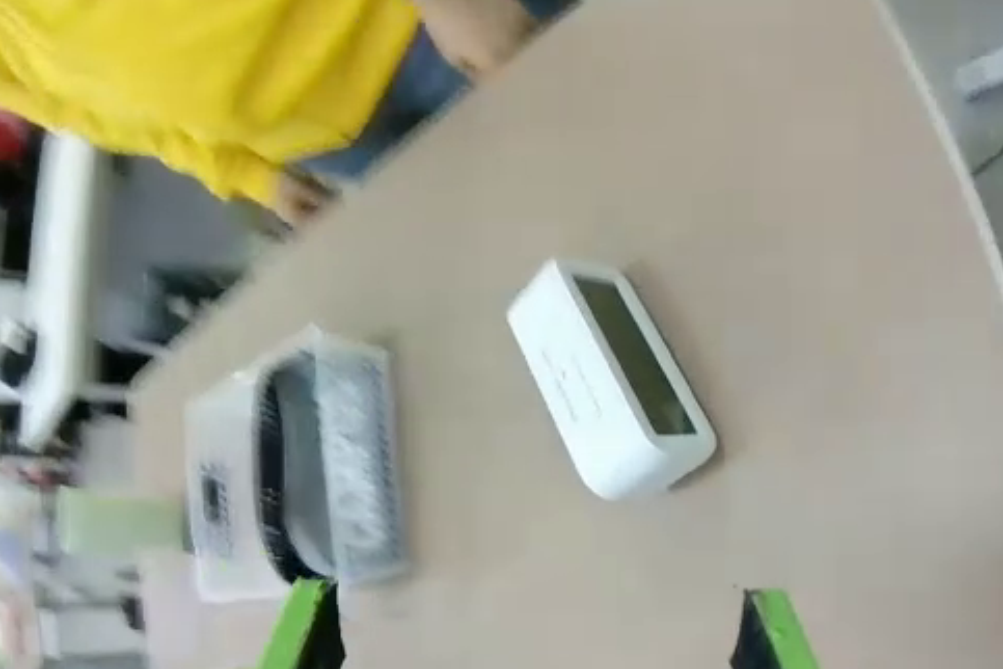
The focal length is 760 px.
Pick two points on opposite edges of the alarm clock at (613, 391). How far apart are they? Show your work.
Physical size: about 14.3 cm
Opposite edges: (544, 267), (666, 487)
Apparent size = sqrt((666 - 544)^2 + (487 - 267)^2) = 252 px
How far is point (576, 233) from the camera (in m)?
0.52
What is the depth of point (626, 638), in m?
0.48
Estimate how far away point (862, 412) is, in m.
0.35
